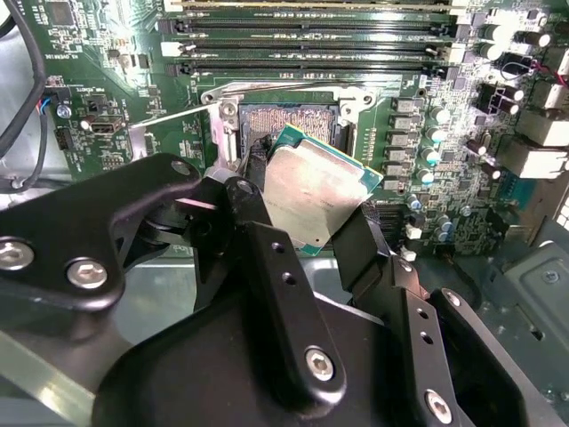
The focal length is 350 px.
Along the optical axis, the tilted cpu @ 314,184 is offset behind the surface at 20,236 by 8.2 cm.
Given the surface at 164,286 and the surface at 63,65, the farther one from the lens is the surface at 164,286.
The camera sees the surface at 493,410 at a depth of 8.5 cm.
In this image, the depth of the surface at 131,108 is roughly 20.9 cm.
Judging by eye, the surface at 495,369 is 9.0 cm from the camera.
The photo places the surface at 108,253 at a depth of 6.9 cm.
